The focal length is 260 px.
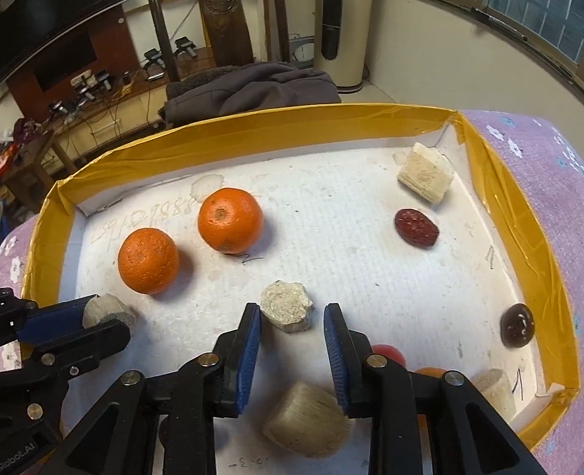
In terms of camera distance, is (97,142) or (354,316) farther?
(97,142)

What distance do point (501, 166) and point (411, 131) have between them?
0.245 ft

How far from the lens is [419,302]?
0.133 meters

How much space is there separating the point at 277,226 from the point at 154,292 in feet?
0.261

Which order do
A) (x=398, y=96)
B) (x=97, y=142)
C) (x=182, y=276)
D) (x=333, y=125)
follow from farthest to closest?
1. (x=398, y=96)
2. (x=97, y=142)
3. (x=333, y=125)
4. (x=182, y=276)

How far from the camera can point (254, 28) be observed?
1.331 metres

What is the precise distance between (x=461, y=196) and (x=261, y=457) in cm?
21.3

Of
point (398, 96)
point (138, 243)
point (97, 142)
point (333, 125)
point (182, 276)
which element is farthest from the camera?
point (398, 96)

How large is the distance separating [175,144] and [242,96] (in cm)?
51.6

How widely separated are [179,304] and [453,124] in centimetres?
23.1

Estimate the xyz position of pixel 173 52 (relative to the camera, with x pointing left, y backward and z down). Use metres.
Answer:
(0.775, -1.281, -1.230)

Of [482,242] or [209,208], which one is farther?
[482,242]

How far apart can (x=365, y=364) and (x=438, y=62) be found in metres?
1.587

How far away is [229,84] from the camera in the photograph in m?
0.567

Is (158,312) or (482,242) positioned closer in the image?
(158,312)

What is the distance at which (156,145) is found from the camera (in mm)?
142

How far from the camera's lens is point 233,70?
619mm

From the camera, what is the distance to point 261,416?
106 millimetres

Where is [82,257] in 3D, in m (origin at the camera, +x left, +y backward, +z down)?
(0.151, -0.144, 0.013)

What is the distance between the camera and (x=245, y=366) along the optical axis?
0.079 metres

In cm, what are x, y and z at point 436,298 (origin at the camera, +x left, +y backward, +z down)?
(-8.4, -13.4, 3.5)

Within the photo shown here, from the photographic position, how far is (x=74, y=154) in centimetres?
114.0

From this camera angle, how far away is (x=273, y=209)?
0.526 feet
